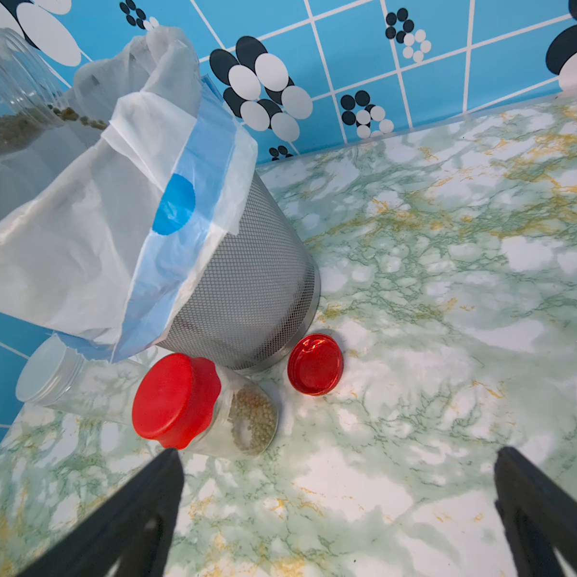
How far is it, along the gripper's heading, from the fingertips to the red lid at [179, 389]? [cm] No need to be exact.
13

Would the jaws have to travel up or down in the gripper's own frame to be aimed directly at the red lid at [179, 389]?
down

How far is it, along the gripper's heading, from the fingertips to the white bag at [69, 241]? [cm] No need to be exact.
12

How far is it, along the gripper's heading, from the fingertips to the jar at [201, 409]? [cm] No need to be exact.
13

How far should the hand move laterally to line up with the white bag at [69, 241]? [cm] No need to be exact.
16 left

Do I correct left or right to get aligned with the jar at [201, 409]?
left

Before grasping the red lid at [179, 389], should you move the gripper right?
No.

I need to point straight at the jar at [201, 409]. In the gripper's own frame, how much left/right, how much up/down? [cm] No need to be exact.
11 left, then 12 down

